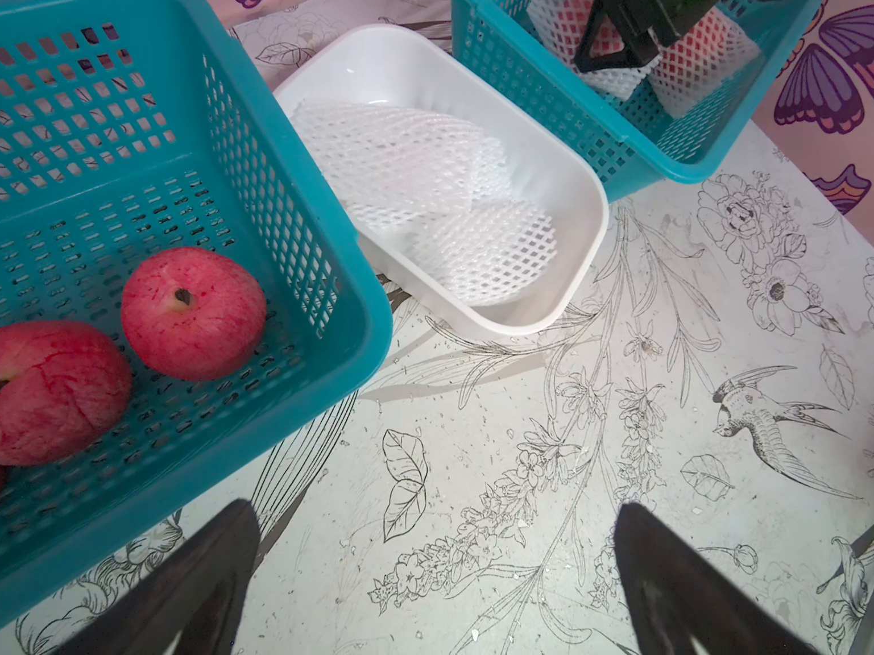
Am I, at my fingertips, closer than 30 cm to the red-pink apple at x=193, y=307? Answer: Yes
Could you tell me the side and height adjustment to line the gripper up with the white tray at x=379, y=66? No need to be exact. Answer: 5 cm left; 11 cm up
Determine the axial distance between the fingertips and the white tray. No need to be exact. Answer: 31 cm
